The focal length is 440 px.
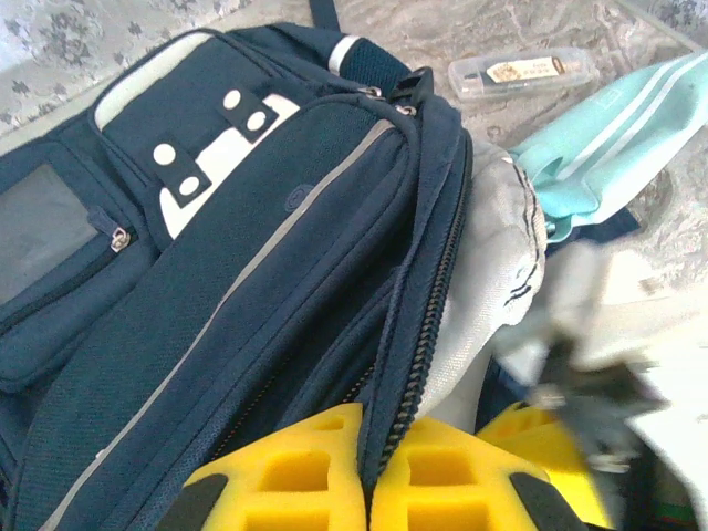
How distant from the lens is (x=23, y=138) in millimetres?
391

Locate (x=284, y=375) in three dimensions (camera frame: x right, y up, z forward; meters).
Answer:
(-0.025, -0.037, 0.148)

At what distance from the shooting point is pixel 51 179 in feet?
0.978

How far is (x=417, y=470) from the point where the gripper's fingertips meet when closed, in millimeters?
25

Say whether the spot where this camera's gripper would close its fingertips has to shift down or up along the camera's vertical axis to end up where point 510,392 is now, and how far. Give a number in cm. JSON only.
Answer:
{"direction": "down", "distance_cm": 3.6}

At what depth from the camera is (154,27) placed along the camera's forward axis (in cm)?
42.5

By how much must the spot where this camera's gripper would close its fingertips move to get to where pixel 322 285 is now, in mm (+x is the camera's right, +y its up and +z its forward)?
(-14, 28, 57)

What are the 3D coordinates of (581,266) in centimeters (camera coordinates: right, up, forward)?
(5.8, 0.0, 11.2)

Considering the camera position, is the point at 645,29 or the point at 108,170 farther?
the point at 645,29

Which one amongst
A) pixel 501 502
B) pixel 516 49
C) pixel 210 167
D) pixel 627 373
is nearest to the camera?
pixel 501 502

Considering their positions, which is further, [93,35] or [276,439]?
[93,35]

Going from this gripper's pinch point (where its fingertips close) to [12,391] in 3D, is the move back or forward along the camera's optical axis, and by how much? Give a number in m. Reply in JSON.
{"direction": "forward", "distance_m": 0.156}

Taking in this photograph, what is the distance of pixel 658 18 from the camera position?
453mm

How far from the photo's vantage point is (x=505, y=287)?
0.095m

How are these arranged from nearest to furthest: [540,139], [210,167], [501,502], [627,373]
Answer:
[501,502] < [627,373] < [210,167] < [540,139]

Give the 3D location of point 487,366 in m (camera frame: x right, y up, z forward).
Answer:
(0.076, -0.060, 0.257)

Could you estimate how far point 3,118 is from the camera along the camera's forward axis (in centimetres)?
39.1

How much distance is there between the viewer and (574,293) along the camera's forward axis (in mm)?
107

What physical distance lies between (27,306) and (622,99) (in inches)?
18.08

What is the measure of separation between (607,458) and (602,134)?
0.983 ft

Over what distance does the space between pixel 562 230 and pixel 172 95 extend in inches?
11.69

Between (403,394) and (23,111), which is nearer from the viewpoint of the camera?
(403,394)

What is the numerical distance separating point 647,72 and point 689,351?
1.192 ft

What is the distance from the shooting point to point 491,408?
0.786ft

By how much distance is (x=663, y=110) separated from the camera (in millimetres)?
347

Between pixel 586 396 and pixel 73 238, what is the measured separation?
30.3 centimetres

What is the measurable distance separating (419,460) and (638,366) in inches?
2.30
